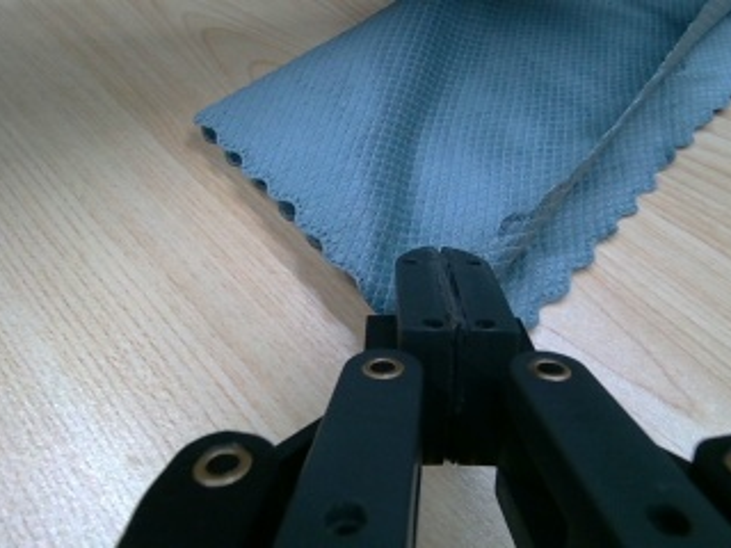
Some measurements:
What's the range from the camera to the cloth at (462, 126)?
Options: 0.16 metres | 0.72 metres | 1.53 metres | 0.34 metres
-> 0.16 metres
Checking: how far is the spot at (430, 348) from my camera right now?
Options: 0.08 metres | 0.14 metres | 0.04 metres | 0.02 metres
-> 0.08 metres
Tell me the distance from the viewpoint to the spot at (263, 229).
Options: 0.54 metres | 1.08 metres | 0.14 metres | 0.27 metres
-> 0.14 metres
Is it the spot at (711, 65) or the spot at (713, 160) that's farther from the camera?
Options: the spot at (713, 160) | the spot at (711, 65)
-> the spot at (711, 65)
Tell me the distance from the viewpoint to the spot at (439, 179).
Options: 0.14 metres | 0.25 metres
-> 0.14 metres
